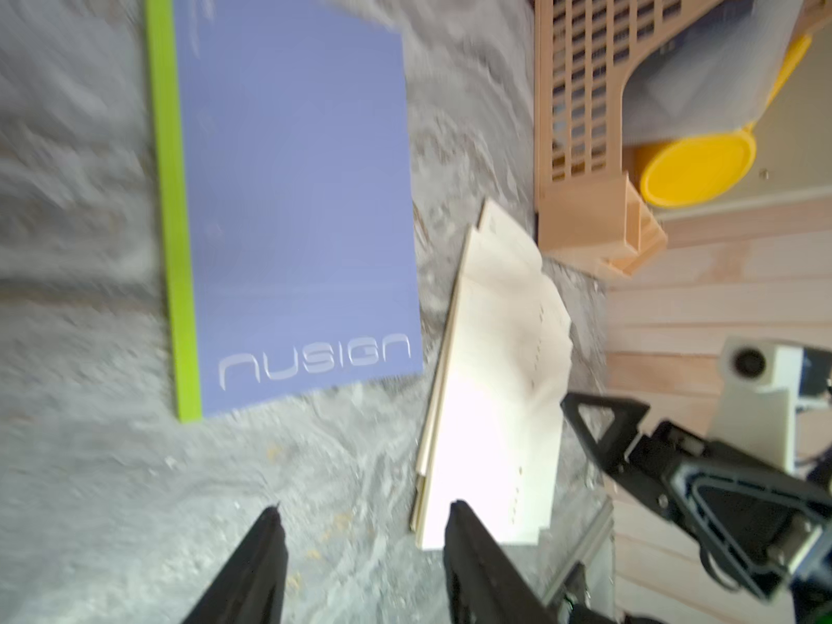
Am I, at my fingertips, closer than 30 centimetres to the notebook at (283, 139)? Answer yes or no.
yes
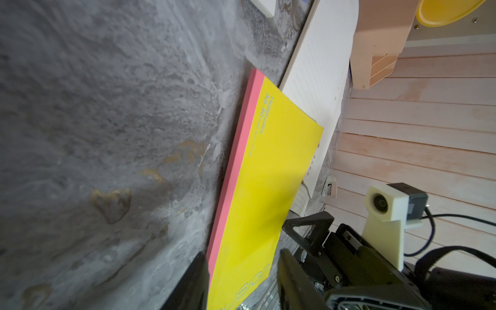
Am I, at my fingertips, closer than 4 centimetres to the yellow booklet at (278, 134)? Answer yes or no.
no
